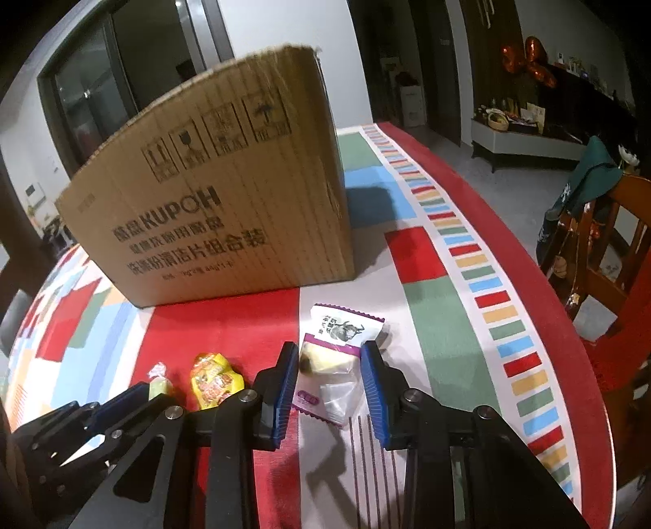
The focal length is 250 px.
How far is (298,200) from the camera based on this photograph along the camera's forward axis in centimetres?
12.6

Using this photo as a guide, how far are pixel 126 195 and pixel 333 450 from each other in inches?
7.43

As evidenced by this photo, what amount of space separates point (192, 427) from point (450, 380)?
121 mm

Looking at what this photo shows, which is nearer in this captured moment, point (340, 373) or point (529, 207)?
point (340, 373)

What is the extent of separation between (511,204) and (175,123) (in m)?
1.867

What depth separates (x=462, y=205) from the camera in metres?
0.211

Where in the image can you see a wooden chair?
[602,244]

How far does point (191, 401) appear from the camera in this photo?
13.6 cm

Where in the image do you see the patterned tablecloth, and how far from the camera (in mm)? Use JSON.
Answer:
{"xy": [448, 326], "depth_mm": 137}

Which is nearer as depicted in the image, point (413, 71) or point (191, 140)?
point (191, 140)

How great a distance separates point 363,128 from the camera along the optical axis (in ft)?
1.535

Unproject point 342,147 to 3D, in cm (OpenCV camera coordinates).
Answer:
(2.2, -22.9, 39.0)

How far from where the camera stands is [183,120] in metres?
0.086

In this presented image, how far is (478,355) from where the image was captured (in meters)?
0.120

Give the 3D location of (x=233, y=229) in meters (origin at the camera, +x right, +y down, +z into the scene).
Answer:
(-0.057, -0.030, 0.139)

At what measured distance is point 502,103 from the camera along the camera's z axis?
4.660 feet

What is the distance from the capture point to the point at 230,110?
0.087m

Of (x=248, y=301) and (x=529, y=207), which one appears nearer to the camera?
(x=248, y=301)

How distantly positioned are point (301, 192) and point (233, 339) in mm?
110
